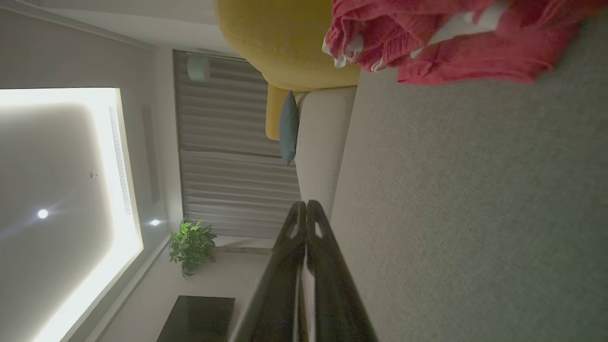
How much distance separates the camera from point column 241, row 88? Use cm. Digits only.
350.6
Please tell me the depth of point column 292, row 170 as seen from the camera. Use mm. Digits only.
3979
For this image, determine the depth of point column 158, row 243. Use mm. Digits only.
3886
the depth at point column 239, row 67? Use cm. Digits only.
339.9
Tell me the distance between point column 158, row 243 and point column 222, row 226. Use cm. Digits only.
105.5
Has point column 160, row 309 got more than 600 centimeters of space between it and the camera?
nope
